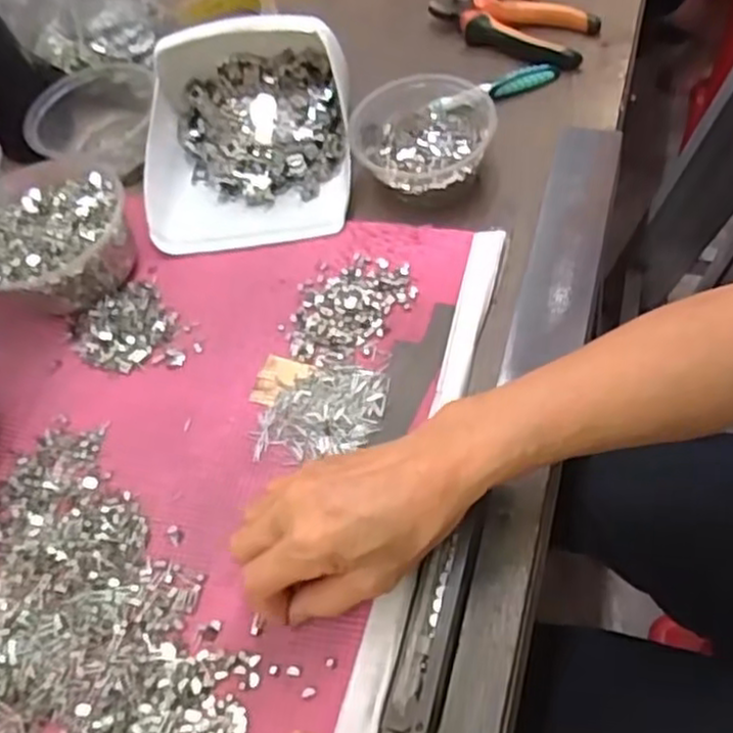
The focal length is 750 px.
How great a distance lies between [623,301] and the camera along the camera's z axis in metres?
1.183

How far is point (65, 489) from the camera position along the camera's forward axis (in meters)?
0.485

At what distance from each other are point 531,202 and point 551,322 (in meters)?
0.107

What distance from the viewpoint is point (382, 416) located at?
0.466m

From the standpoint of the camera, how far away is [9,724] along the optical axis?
1.372 feet

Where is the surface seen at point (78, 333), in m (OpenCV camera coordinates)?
(-0.193, -0.024, 0.550)

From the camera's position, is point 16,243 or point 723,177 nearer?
point 16,243

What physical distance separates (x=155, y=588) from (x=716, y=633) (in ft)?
1.371

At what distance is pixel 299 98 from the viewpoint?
1.921 ft

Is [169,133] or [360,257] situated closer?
[360,257]

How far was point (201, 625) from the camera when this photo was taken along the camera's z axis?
1.387ft

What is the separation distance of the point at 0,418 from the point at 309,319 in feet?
0.690

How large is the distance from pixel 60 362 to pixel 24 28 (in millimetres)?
357

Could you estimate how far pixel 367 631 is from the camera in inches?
15.71

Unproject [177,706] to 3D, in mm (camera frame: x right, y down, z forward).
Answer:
(-92, 172, 401)

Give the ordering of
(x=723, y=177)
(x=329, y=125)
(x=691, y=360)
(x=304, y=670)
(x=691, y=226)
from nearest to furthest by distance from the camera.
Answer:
(x=691, y=360)
(x=304, y=670)
(x=329, y=125)
(x=723, y=177)
(x=691, y=226)

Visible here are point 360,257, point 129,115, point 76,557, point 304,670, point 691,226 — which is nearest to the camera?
point 304,670

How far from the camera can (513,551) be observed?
0.418 metres

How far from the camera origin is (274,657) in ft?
1.330

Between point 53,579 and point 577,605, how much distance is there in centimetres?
78.6

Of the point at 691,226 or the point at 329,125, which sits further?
the point at 691,226

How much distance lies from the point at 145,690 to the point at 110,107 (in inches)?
19.73

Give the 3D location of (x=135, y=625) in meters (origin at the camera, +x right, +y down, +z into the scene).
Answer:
(-0.121, 0.140, 0.430)
